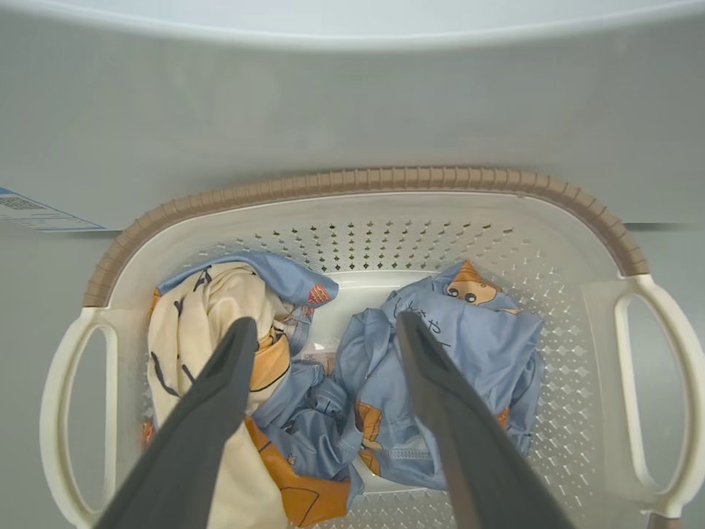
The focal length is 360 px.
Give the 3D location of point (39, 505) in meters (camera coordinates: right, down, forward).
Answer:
(-0.278, 0.214, 0.277)

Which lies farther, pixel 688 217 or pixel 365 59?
pixel 688 217

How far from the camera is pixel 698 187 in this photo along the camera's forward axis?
0.226m

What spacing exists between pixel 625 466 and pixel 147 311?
0.866 feet

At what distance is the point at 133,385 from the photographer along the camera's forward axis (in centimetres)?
18.6

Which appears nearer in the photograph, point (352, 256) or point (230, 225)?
point (230, 225)

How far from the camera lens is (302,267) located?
25.9cm

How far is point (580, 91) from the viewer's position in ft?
0.425

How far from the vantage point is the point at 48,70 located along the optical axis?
103 millimetres

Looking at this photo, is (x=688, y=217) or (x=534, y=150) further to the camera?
(x=688, y=217)

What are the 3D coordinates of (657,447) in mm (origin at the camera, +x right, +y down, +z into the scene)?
(251, 150, 302)

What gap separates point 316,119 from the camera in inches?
5.47

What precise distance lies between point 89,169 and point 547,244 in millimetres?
249

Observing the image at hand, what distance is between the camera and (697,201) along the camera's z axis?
0.834ft

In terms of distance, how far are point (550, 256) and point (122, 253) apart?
23.4cm

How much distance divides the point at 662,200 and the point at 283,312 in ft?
0.869

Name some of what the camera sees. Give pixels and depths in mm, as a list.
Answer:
- basket (380, 178): 180 mm
- clothes (475, 345): 236 mm
- blue label sticker (9, 208): 225 mm

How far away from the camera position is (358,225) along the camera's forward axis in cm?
22.4
